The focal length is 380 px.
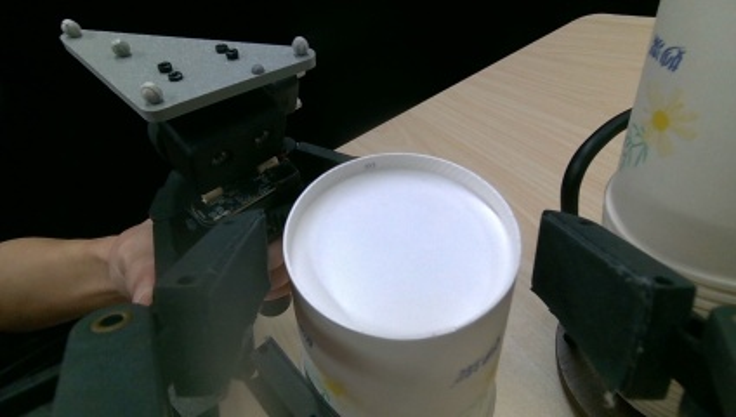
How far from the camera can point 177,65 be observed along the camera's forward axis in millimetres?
127

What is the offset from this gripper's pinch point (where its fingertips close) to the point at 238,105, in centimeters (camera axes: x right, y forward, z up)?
(-5.8, 3.0, 4.6)

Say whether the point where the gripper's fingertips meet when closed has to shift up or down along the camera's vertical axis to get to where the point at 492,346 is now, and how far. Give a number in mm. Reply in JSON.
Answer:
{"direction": "down", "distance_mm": 23}

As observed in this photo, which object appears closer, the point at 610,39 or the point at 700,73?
the point at 700,73

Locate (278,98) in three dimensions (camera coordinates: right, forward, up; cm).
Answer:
(-3.6, 15.2, 4.4)

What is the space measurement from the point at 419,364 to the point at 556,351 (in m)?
0.167

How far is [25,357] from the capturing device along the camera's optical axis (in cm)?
32.9

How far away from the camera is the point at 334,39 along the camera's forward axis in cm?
65.3

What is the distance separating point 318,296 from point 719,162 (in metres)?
0.101

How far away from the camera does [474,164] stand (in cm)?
36.6

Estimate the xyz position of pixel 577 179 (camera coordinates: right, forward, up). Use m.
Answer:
(0.078, 0.140, 0.010)

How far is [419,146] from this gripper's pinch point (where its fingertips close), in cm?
32.4

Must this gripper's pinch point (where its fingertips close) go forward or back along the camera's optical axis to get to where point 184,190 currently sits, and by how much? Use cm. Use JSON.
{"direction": "forward", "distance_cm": 4.4}

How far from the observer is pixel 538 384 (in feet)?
0.667

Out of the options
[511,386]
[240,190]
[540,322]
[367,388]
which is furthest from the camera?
[540,322]

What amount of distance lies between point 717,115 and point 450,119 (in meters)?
0.366

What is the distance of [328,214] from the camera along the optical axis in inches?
3.50

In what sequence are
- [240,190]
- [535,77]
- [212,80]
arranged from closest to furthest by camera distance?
1. [212,80]
2. [240,190]
3. [535,77]

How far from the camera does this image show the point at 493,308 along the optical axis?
0.233ft

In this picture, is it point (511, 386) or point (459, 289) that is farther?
point (511, 386)

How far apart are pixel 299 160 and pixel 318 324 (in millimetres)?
114

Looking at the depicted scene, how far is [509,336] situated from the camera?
0.749ft

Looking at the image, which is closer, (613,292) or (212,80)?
(613,292)

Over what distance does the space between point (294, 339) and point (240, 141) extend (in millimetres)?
188

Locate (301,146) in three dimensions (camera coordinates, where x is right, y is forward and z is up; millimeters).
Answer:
(-32, 182, 30)

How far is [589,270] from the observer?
76 mm

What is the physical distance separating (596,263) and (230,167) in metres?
0.129
